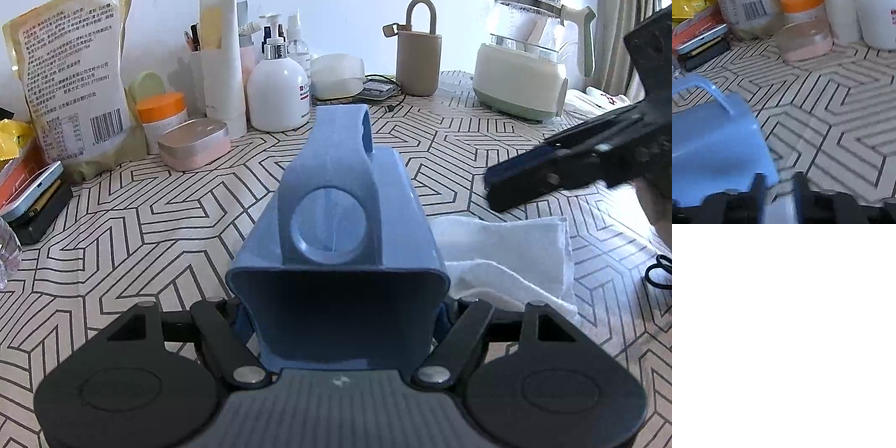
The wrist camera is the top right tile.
### How much distance separates the camera from the surface at (862,189)? I need it in mm.
The surface at (862,189) sits about 194 mm away.

### Which one's further back, the surface at (704,58) or the surface at (761,107)?
Farther: the surface at (704,58)

### need distance the surface at (852,191) to the surface at (752,222)
I need it in mm.
118 mm or so.

### please estimate depth for the surface at (852,191)
I need it in mm.
Estimated at 196 mm.

### distance the surface at (862,189) and the surface at (704,58)
I need it in mm.
roughly 357 mm

### How much farther from the viewer is the surface at (797,35) than the surface at (824,121)? I need it in mm.
Close to 106 mm.

### How far is the surface at (752,222) from me, looking through this camera? I need it in mm.
It's about 94 mm away.

